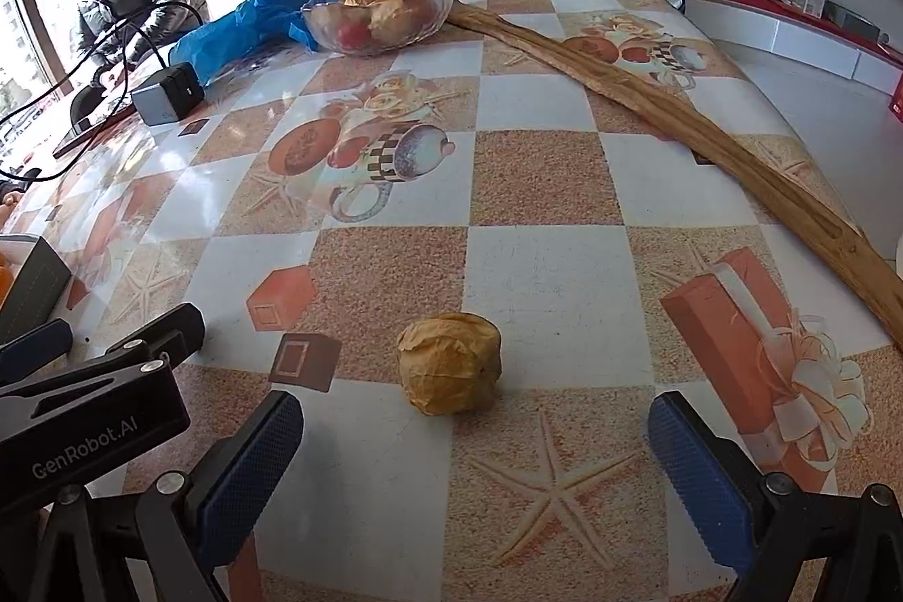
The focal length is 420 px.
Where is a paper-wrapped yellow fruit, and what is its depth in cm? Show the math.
Pixel: (450, 365)
Opposite edges: (399, 370), (500, 357)
Span in pixels = sqrt((500 - 399)^2 + (370 - 357)^2) = 102 px
Actual span ≈ 2.7 cm
Distance from the camera = focal length * actual span / span in pixels = 420 * 2.7 / 102 = 11.1 cm
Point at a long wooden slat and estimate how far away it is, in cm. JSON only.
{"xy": [706, 143], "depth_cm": 17.0}
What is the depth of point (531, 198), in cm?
17.1
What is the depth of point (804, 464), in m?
0.09
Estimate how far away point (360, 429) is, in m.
0.12
